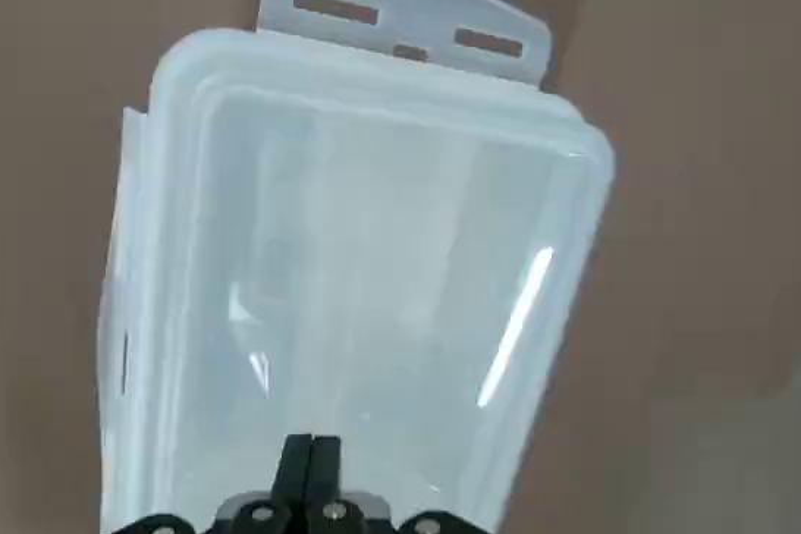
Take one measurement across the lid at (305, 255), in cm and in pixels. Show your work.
Actual size ≈ 19.2 cm
Edge pixels: (114, 232), (574, 289)
Size in the image = √((574 - 114)² + (289 - 232)²) = 464 px
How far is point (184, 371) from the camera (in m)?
0.263
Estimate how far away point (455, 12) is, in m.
0.286
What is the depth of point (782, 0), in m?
0.289
